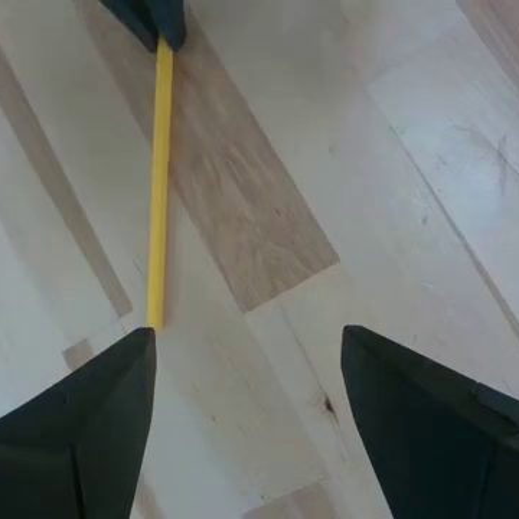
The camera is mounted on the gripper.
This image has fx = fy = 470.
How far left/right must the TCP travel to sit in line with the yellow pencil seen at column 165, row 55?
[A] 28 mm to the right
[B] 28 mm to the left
B
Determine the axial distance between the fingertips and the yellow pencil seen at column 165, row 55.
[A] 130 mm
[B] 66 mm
A
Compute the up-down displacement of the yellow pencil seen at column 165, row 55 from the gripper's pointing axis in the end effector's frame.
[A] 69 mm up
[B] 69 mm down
A
